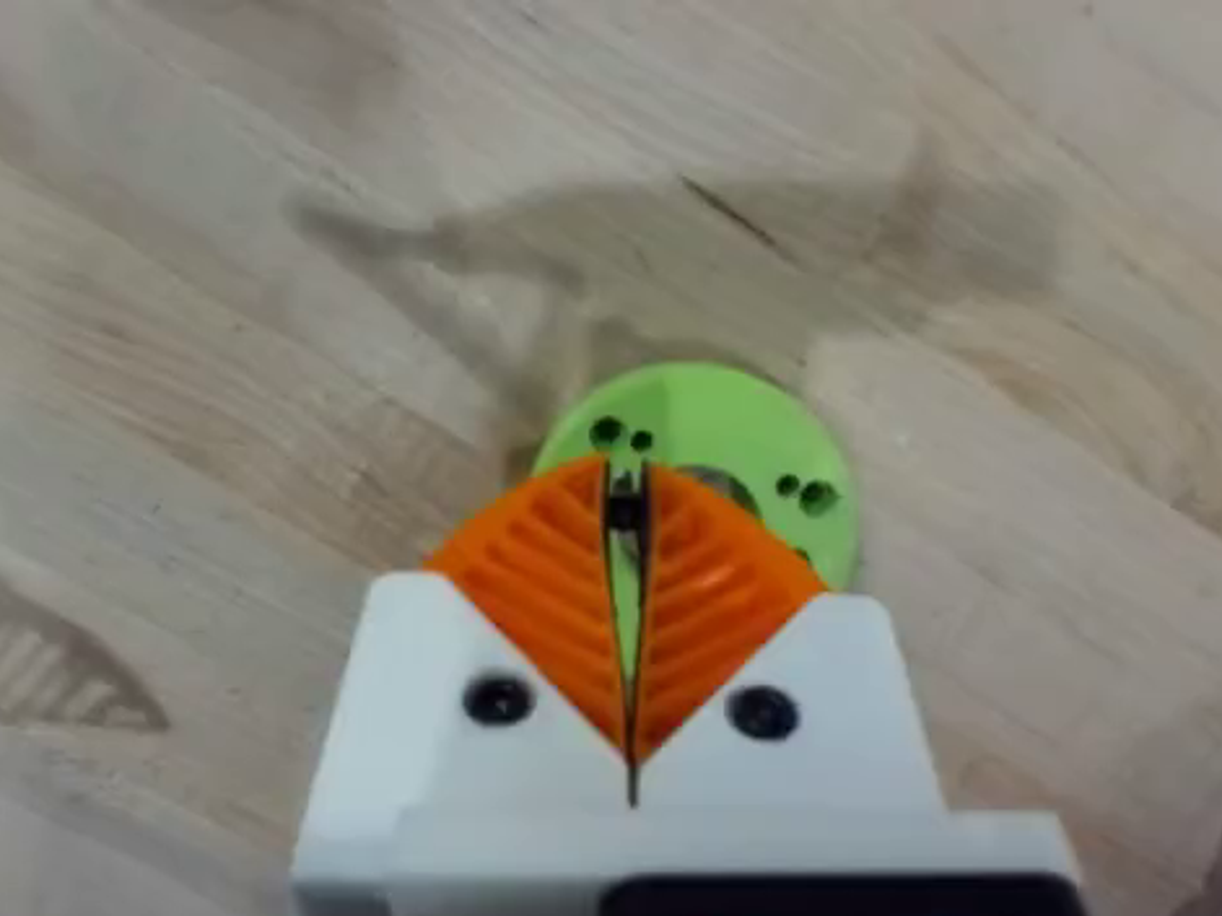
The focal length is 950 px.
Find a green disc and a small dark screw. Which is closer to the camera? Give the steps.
Green disc: pixel (694, 416), depth ≈ 24.7 cm
Small dark screw: pixel (499, 699), depth ≈ 14.2 cm
Compare the depths: 14.2 < 24.7
Answer: small dark screw
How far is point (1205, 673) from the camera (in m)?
0.288
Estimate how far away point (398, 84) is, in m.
0.250
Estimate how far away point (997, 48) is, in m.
0.257
